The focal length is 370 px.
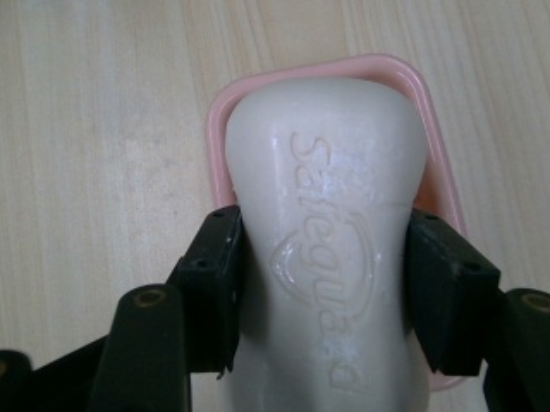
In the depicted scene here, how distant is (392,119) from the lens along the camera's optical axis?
0.077 meters

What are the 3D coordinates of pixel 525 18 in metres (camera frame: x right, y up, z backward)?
(0.117, 0.088, -0.171)

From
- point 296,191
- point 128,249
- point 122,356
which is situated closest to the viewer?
point 122,356

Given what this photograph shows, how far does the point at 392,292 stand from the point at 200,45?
15.7cm

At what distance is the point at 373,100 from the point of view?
3.06 inches

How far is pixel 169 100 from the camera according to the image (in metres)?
0.179

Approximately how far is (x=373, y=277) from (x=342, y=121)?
0.031 metres

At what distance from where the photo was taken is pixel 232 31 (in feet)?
0.595

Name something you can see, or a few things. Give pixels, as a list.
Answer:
- slotted dish (427, 112)

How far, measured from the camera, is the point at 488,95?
16.7 cm

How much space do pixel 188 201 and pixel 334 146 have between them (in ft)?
0.361

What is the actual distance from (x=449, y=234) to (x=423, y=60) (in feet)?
0.415

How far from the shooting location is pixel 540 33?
0.169 meters

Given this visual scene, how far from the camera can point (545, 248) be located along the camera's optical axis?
0.156 m

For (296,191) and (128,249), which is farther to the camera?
(128,249)

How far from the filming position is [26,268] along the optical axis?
173mm

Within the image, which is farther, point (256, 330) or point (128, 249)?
point (128, 249)

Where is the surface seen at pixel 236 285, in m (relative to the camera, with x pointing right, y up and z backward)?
(-0.008, -0.016, -0.075)
